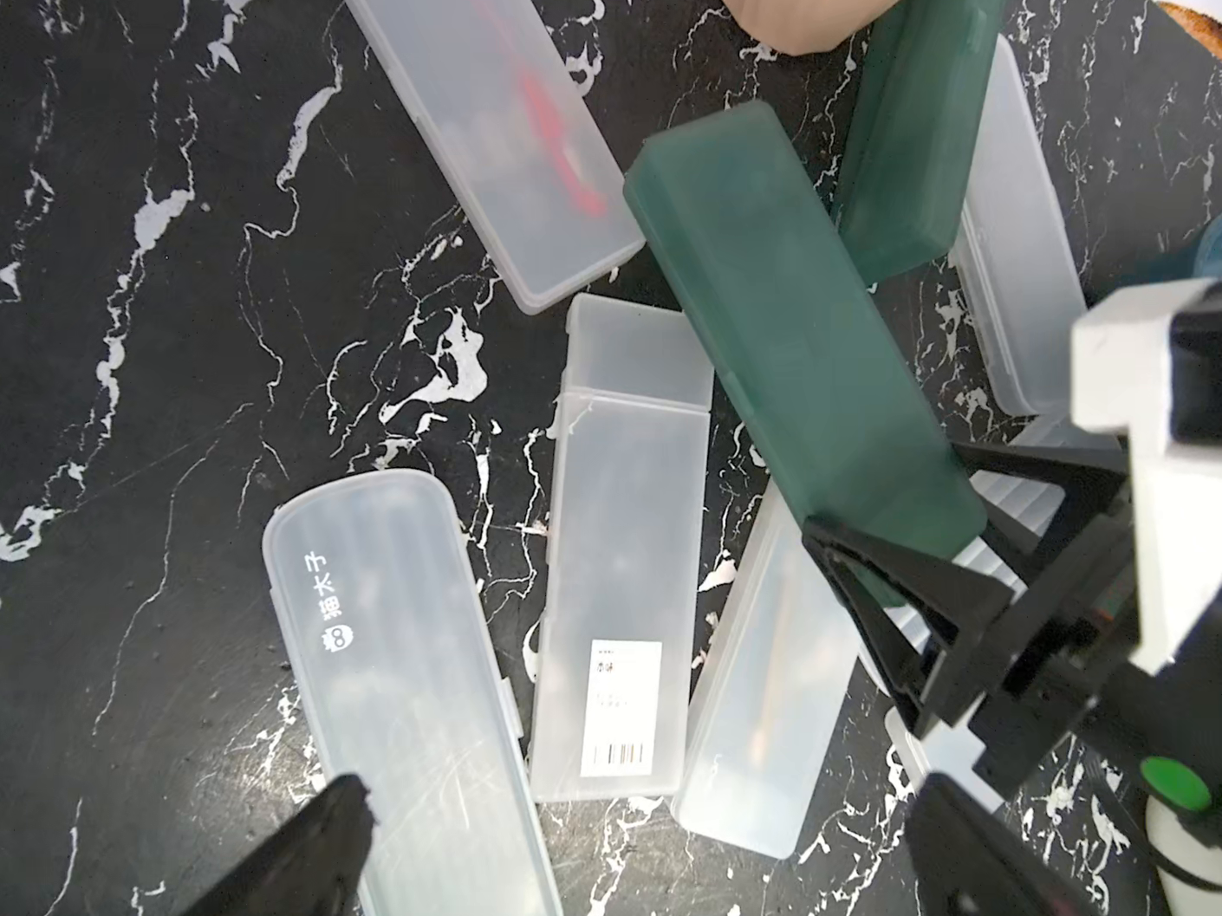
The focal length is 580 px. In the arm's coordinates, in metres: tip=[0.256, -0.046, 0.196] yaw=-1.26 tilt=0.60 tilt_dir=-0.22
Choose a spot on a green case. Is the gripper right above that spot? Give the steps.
Green case: at (915, 123)
Spot straight below the gripper: (513, 610)
Gap right in the picture: about 0.181 m
Gap up in the picture: about 0.216 m
Picture right, in the arm's axes = (cos(yaw), sin(yaw)) = (cos(-1.26), sin(-1.26)) = (0.306, -0.952)
Picture up, in the arm's axes = (-sin(yaw), cos(yaw)) = (0.952, 0.306)
Move = gap right * picture right + gap up * picture up = 0.181 * (0.306, -0.952) + 0.216 * (0.952, 0.306) = (0.261, -0.106) m
New position = tip + move = (0.256, -0.046) + (0.261, -0.106) = (0.517, -0.152) m
Length of the move = sqrt(0.261^2 + (-0.106)^2) = 0.282 m
Lined up (within 0.02 m)? 0.282 >= 0.02, so no
